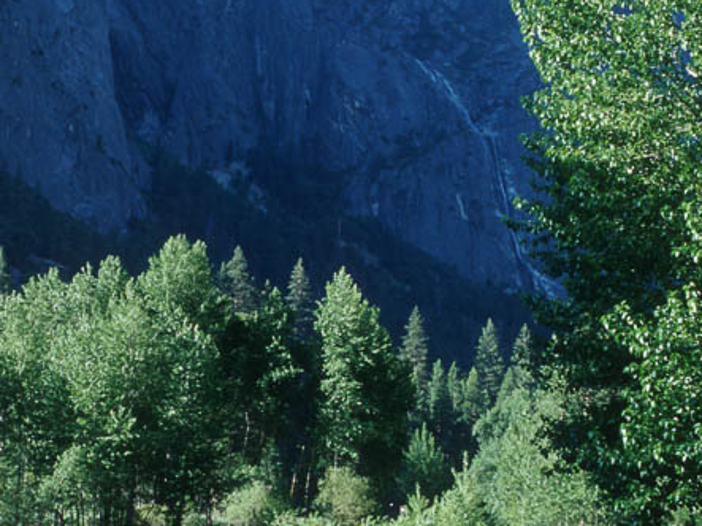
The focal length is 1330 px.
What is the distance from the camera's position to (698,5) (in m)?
26.5

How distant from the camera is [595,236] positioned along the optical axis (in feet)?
94.2

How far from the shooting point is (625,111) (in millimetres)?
26804

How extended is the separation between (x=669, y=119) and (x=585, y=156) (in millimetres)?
2398

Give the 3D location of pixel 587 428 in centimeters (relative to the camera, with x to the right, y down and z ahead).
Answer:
(523, 370, 2997)

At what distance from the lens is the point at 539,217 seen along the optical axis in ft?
101

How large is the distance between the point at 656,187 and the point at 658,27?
124 inches

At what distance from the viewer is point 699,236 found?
81.5ft

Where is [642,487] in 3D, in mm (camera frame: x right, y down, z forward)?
(5753, 4455, 26699)

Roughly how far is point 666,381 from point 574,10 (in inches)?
394

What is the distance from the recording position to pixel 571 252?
1184 inches

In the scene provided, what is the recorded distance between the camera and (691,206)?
25.2m

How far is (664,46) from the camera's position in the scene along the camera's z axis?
27283 millimetres

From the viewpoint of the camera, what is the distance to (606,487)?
94.8 feet

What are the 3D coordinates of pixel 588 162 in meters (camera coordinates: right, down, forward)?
(4.97, -2.09, 28.72)

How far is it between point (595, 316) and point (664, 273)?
1.95m

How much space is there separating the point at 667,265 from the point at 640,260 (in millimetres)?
905
